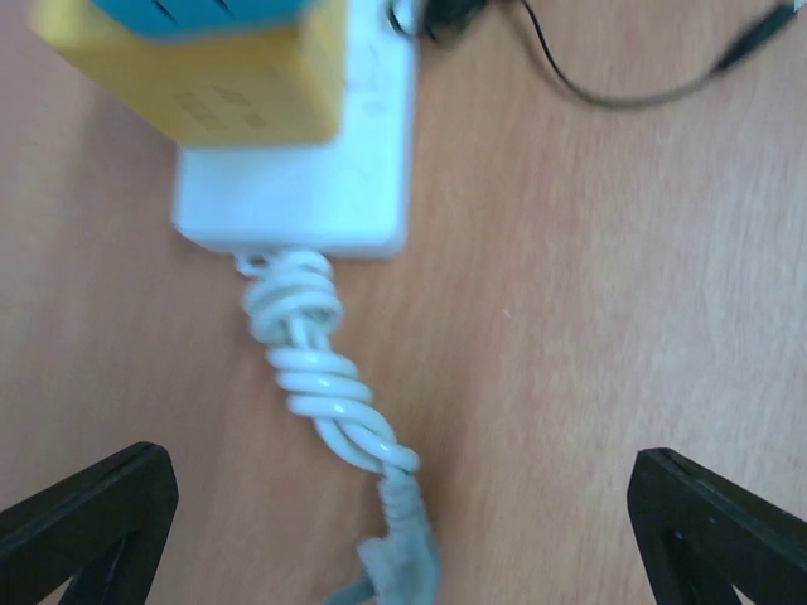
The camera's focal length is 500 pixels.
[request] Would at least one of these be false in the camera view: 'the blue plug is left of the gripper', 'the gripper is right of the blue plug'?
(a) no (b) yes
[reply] (a) no
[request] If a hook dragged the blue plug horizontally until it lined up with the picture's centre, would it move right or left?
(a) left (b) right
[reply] (b) right
